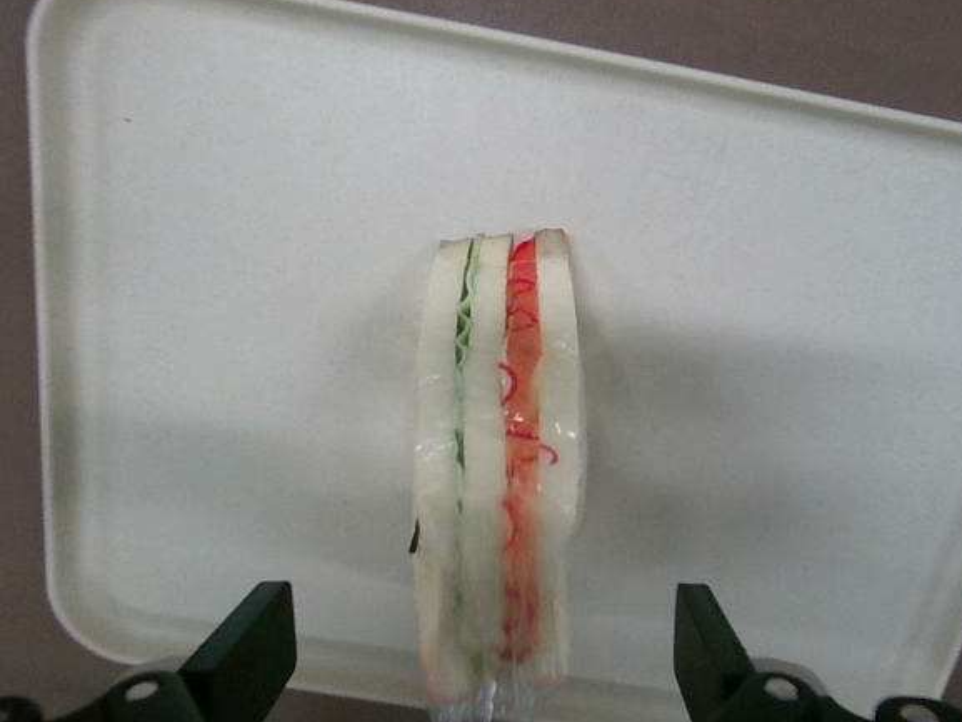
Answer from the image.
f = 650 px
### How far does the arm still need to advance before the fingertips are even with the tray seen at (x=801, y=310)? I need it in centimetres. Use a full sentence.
Ignoring sideways offset, the tray seen at (x=801, y=310) is ahead of the fingertips along the approach axis by 8.9 centimetres.

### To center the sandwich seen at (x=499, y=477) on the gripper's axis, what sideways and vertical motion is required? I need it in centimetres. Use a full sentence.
To center the sandwich seen at (x=499, y=477) on the tool axis, the gripper moves 0.1 centimetres right and 2.3 centimetres up.

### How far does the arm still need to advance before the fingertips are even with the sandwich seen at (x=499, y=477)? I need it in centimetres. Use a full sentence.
Ignoring sideways offset, the sandwich seen at (x=499, y=477) is ahead of the fingertips along the approach axis by 2.3 centimetres.

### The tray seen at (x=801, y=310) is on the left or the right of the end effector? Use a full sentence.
In the photo, the tray seen at (x=801, y=310) is found to the right of the gripper.

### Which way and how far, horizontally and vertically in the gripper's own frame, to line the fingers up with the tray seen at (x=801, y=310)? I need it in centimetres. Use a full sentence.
To center the tray seen at (x=801, y=310) on the tool axis, the gripper moves 11.1 centimetres right and 6.6 centimetres up.

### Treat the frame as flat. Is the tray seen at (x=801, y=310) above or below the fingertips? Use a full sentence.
The tray seen at (x=801, y=310) appears above the fingertips in the frame.

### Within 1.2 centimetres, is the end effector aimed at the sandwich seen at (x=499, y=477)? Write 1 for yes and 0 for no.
0

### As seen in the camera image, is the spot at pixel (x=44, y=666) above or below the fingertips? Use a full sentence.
The spot at pixel (x=44, y=666) appears below the fingertips in the camera image.

